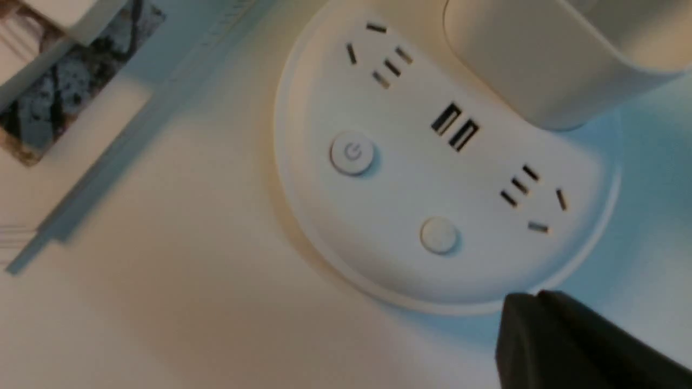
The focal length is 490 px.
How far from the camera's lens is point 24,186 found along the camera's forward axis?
189 millimetres

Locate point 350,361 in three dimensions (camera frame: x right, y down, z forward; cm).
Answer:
(0.2, 6.3, 19.2)

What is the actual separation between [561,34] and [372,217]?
0.08 m

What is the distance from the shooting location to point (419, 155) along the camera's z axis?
0.569ft

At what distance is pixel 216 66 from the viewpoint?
0.20 m

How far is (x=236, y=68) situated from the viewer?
203mm

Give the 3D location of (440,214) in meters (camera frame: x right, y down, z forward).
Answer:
(0.033, 0.005, 0.171)

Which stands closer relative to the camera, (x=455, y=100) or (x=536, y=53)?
(x=536, y=53)

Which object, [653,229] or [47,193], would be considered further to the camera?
[653,229]

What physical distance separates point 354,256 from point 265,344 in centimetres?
5.4

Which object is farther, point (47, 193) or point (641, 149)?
point (641, 149)

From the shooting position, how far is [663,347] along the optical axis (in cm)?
20.4

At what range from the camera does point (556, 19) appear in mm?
131

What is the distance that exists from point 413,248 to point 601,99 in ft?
0.24

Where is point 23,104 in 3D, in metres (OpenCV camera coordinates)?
(-0.126, -0.037, 0.191)

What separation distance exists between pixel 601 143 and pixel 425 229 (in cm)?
7.5

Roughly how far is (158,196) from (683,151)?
0.740ft

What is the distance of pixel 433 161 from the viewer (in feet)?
0.57

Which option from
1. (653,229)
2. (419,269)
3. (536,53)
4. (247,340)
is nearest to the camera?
(536,53)

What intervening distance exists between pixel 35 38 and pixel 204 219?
0.09 metres

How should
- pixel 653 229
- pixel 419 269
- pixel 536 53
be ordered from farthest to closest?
pixel 653 229 → pixel 419 269 → pixel 536 53

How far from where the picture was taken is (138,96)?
19.7cm

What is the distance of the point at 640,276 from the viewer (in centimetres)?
20.8
